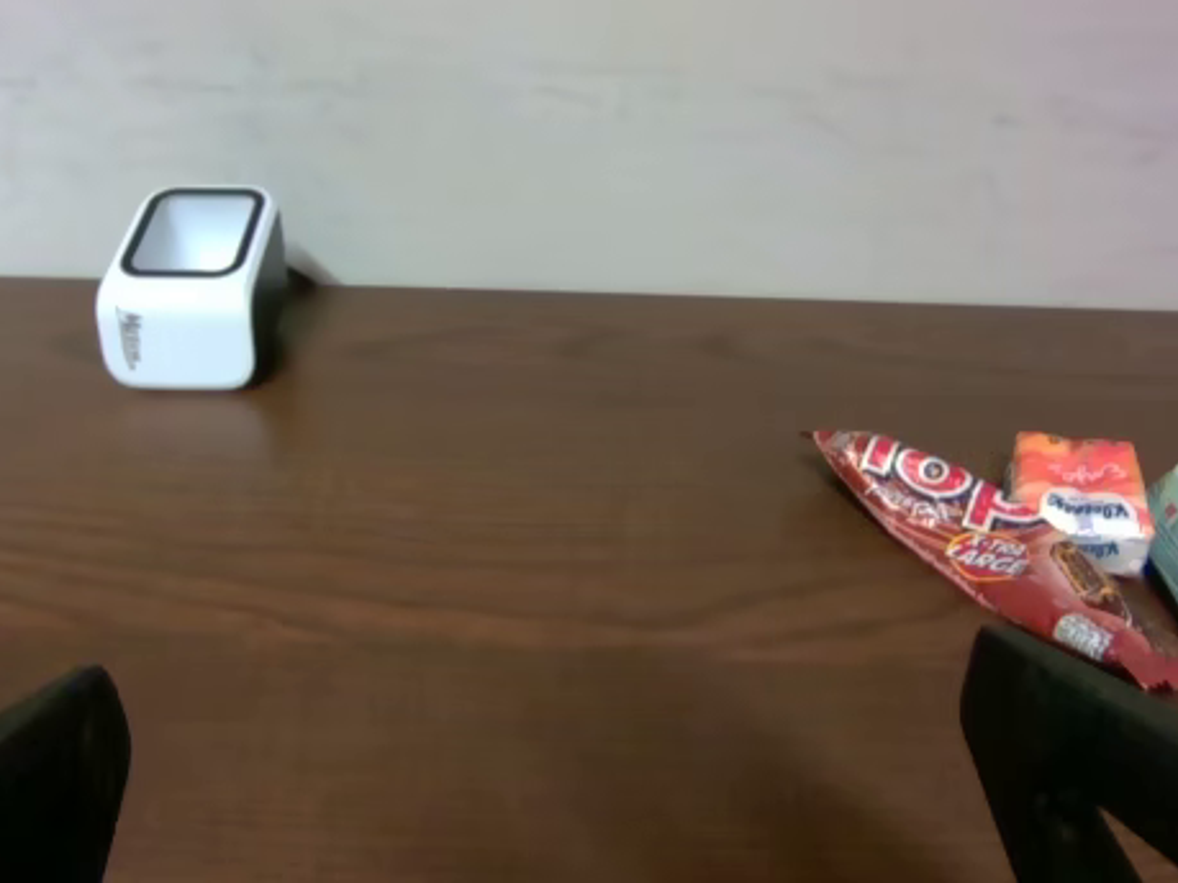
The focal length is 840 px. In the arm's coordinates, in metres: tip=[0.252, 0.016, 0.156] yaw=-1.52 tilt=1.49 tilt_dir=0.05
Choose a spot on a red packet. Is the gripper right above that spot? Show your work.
Red packet: pixel (968, 537)
Where the gripper would land: below the image
Error right in the image ≈ 0.189 m
Error up in the image ≈ 0.218 m
Image right, in the arm's axes = (cos(yaw), sin(yaw)) = (cos(-1.52), sin(-1.52)) = (0.051, -0.999)
Image up, in the arm's axes = (-sin(yaw), cos(yaw)) = (0.999, 0.051)
Move = error right × image right + error up × image up = 0.189 × (0.051, -0.999) + 0.218 × (0.999, 0.051) = (0.227, -0.178) m
Goal = tip + move = (0.252, 0.016) + (0.227, -0.178) = (0.479, -0.162) m
Length of the move = √(0.227² + (-0.178)²) = 0.288 m
Lined up (within 0.02 m)? 0.288 ≥ 0.02, so no
